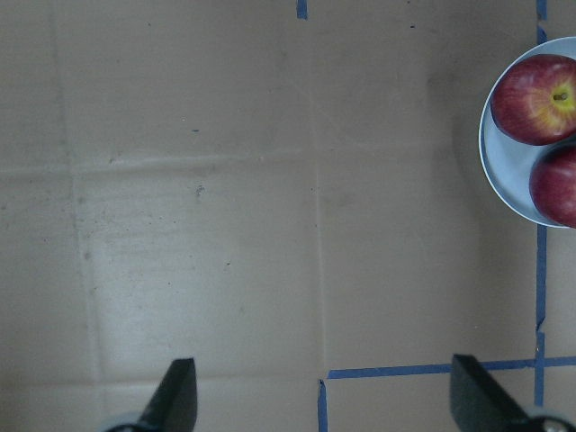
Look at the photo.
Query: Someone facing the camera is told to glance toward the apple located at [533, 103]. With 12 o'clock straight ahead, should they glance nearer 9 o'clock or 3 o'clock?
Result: 9 o'clock.
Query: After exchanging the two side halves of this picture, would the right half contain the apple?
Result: No.
